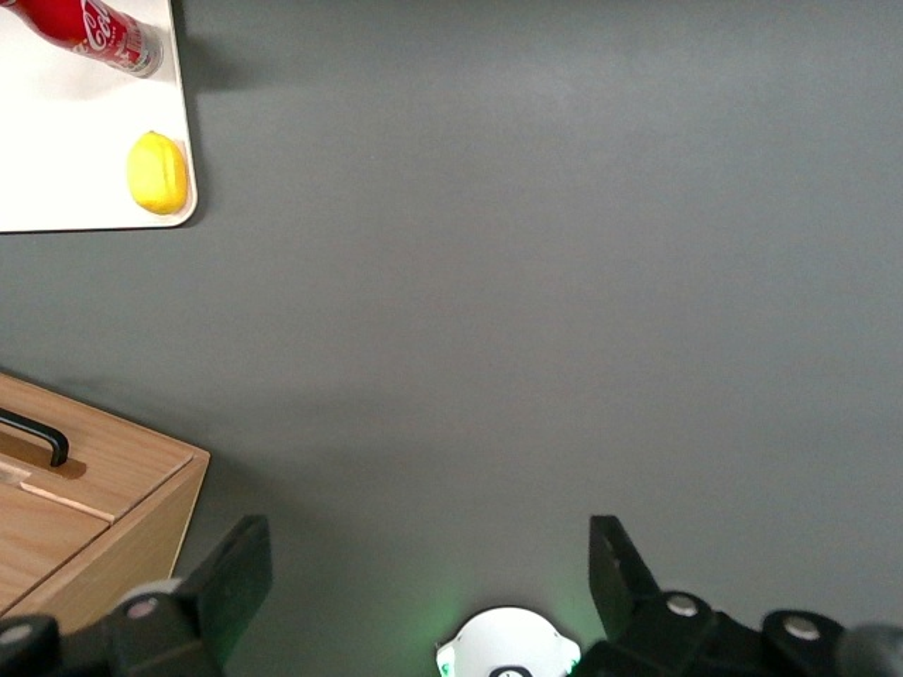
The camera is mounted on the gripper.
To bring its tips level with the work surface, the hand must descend 19 inches.
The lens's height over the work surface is 24 inches.
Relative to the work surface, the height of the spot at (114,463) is 3 inches.
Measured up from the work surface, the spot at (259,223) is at 0 inches.
